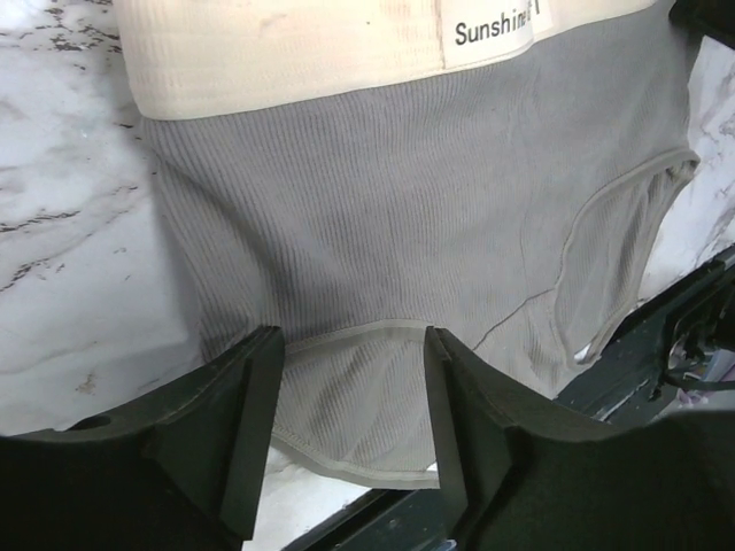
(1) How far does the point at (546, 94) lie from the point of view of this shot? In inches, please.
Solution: 7.5in.
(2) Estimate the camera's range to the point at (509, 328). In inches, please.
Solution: 9.1in.
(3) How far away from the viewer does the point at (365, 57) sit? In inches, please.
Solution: 5.3in.
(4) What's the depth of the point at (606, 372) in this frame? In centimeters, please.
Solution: 33.0cm.
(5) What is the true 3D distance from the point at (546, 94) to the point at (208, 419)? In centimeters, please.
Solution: 18.2cm.
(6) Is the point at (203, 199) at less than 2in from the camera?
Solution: No.
